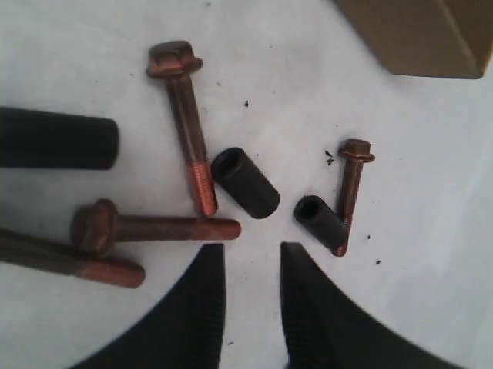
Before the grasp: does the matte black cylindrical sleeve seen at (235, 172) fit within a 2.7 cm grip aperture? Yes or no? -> Yes.
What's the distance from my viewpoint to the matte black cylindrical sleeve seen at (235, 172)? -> 15.8 cm.
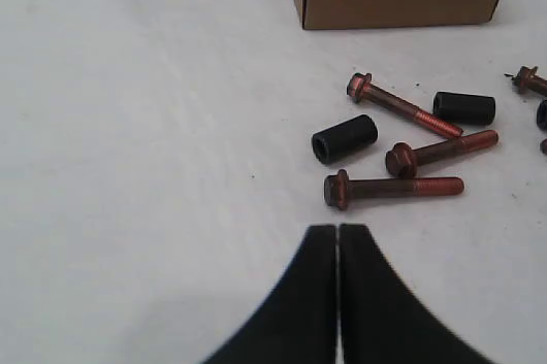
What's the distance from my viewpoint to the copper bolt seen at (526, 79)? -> 33.2 cm.
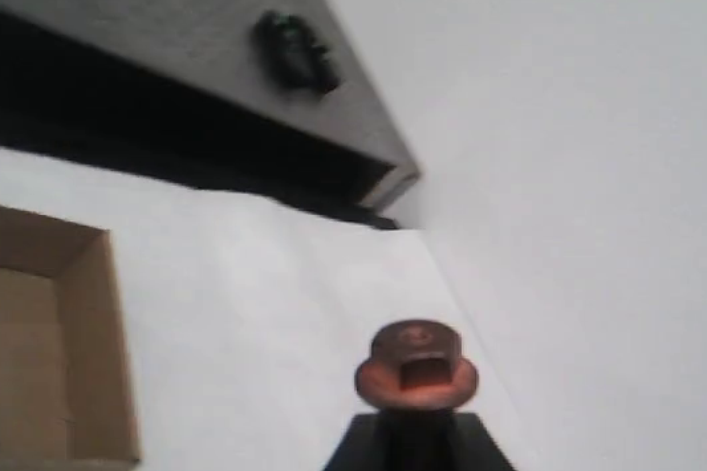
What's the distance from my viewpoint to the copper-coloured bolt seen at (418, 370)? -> 9.8 cm.
